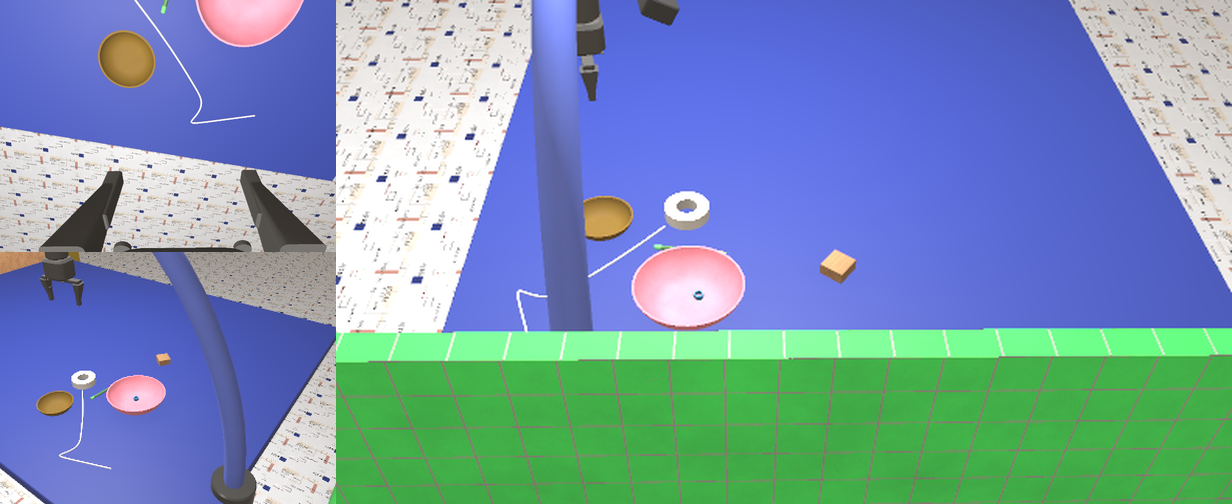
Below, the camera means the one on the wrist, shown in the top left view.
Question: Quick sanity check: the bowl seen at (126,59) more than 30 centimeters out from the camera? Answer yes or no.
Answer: yes

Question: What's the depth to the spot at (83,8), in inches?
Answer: 14.1 inches

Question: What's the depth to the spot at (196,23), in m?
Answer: 0.360 meters

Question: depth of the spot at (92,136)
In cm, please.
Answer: 47.5 centimeters

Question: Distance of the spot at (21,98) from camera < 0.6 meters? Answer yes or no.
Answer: yes

